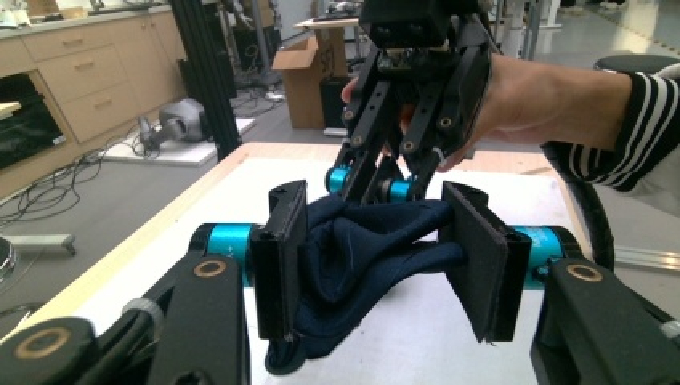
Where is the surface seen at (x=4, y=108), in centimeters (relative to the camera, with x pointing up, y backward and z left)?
(29.5, -121.9, 118.4)

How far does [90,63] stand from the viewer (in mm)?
2434

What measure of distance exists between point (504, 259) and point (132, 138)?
299.8cm

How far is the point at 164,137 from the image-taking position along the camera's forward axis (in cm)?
232.0

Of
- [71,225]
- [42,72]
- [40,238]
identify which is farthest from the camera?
[42,72]

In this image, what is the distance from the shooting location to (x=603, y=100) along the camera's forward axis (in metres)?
0.227

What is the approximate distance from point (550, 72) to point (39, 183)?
9.240 feet

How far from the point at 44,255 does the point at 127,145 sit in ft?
3.762

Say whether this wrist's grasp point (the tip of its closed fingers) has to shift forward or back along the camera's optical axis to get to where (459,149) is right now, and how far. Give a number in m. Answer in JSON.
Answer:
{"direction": "forward", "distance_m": 0.094}

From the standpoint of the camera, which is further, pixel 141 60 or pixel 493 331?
pixel 141 60

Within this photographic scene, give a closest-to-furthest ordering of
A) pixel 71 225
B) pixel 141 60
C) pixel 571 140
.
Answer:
pixel 571 140, pixel 71 225, pixel 141 60

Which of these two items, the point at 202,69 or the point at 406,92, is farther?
the point at 202,69

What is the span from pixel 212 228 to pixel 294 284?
0.024 meters

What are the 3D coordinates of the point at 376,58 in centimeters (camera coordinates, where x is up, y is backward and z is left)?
(8.5, -22.0, -2.3)

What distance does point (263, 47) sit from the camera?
338.6cm

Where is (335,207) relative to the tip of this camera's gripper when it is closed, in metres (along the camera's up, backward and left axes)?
(0.002, -0.010, 0.011)

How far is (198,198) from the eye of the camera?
563 mm

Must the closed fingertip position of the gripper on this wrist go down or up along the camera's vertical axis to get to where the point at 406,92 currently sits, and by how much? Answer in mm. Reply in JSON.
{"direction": "up", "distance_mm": 68}

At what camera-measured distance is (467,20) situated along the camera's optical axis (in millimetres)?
196

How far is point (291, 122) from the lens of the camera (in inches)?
101.12

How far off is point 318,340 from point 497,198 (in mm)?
436

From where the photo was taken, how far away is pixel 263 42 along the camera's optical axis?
3.376 meters

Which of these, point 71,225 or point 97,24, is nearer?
point 71,225

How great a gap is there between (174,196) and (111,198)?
38.6 centimetres

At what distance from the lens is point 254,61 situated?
3.499m

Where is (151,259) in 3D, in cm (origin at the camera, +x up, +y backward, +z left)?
(-8.2, -42.7, 23.3)

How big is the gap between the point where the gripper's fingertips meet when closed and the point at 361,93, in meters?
0.122
